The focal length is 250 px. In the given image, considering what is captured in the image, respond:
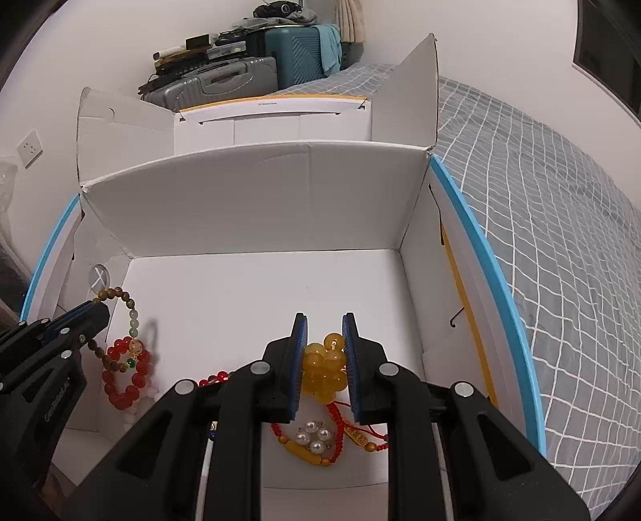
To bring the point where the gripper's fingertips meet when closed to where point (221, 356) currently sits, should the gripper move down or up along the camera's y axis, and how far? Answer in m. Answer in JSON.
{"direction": "down", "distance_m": 0.045}

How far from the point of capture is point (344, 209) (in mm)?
211

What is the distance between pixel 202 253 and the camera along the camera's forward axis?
247 millimetres

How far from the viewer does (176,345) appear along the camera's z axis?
18.9cm

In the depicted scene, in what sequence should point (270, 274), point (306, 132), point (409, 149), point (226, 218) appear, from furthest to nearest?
point (306, 132) > point (270, 274) > point (226, 218) > point (409, 149)

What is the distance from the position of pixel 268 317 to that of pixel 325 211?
0.346ft

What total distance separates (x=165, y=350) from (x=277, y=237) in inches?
6.21

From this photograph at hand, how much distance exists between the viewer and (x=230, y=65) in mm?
563

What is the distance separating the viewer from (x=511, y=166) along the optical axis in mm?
465

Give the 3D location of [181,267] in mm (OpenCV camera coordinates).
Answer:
(-161, 7, 239)

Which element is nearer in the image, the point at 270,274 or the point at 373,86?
the point at 270,274

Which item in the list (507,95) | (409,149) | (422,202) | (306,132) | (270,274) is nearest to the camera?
(409,149)

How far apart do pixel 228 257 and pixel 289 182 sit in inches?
4.44

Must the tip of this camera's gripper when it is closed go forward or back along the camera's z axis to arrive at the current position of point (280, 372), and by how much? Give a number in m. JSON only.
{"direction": "back", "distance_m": 0.052}

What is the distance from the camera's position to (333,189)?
0.195 metres

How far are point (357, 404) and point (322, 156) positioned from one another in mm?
159

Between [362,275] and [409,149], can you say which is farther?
[362,275]

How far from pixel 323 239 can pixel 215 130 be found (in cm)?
29.0

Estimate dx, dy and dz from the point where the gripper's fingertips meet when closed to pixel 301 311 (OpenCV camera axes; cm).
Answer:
(-2.4, 0.8, 8.7)

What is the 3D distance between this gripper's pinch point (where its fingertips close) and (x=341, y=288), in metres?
0.102

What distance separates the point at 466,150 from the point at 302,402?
1.974ft

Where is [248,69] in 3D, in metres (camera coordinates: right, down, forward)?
(-0.257, -0.625, 0.596)

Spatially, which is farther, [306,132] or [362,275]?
[306,132]

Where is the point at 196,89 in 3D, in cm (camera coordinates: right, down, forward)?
(-37.0, -48.3, 49.9)

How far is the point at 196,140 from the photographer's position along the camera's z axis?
0.345 meters

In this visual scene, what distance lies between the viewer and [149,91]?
0.465 m

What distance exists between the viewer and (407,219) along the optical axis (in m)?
0.222
